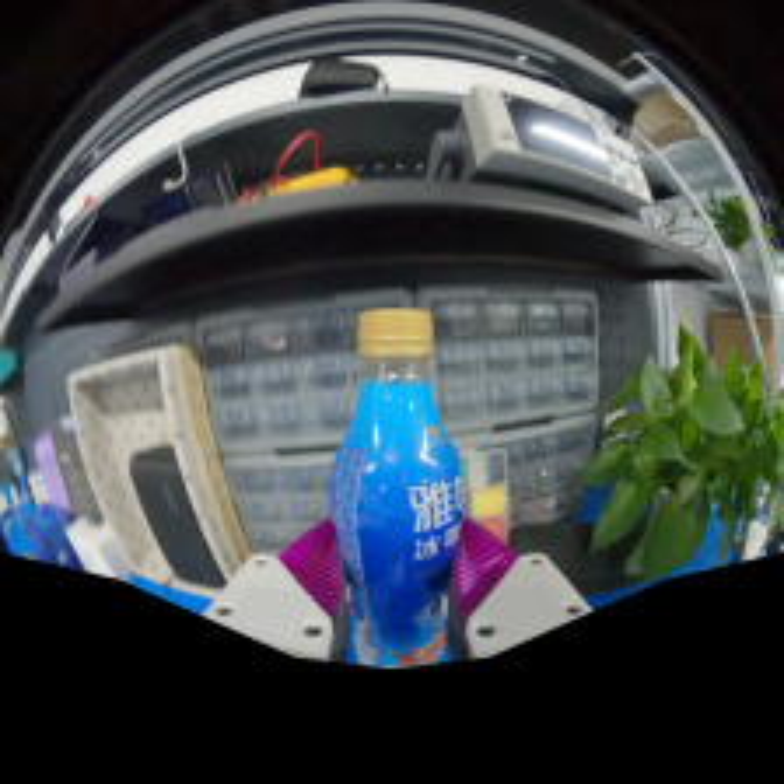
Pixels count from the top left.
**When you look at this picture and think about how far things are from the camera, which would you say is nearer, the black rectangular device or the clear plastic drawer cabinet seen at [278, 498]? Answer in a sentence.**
When the black rectangular device and the clear plastic drawer cabinet seen at [278, 498] are compared by distance to the camera, the closer is the black rectangular device.

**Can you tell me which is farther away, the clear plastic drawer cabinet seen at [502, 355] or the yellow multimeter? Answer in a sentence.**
Comparing the clear plastic drawer cabinet seen at [502, 355] with the yellow multimeter, the object at greater depth is the clear plastic drawer cabinet.

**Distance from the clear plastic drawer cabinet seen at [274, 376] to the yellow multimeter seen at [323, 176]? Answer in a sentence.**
The straight-line distance between the yellow multimeter seen at [323, 176] and the clear plastic drawer cabinet seen at [274, 376] is 237 mm.

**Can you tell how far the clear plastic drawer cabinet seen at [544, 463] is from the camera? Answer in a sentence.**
The camera depth at the clear plastic drawer cabinet seen at [544, 463] is 412 mm.

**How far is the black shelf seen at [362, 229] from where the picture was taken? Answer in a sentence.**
In this image, the depth of the black shelf seen at [362, 229] is roughly 272 mm.

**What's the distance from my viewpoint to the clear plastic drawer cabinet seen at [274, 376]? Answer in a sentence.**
The camera depth at the clear plastic drawer cabinet seen at [274, 376] is 355 mm.

